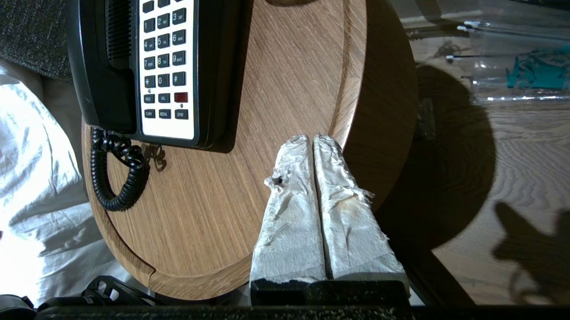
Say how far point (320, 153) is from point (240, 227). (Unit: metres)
0.134 m
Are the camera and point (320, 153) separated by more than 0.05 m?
Yes
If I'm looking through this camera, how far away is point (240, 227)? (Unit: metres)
0.218 m
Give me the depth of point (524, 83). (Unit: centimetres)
50.8 cm
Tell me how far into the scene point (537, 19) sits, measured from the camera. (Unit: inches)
17.5 in
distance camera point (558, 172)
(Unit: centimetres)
54.7 cm
